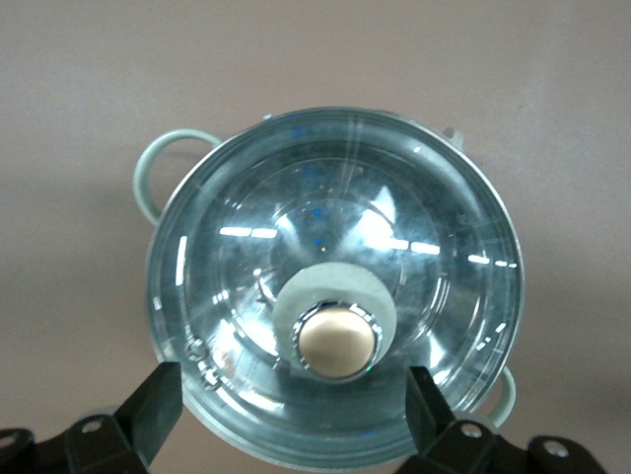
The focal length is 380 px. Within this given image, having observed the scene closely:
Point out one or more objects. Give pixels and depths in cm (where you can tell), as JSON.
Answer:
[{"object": "copper-coloured knob", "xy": [336, 339], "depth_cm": 18.3}, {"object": "lid", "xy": [334, 227]}]

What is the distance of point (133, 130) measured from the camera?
35.7 centimetres

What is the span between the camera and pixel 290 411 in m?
0.277

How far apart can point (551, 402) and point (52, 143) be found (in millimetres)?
564

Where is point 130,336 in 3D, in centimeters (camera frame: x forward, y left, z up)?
(39.1, 19.4, -9.8)

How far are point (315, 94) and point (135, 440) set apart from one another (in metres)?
0.310

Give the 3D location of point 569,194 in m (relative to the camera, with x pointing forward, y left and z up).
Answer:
(0.363, -0.240, 0.045)

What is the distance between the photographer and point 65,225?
0.372m

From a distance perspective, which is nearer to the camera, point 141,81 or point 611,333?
point 141,81

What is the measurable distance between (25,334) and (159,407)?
365 millimetres

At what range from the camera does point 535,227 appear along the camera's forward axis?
0.369 meters

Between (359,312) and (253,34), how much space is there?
0.281m

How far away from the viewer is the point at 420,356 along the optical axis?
0.957 ft

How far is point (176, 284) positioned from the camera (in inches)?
9.82

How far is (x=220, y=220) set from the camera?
26.4cm

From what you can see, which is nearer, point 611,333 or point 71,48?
point 71,48

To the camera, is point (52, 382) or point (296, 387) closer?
point (296, 387)

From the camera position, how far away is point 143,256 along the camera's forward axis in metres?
0.377
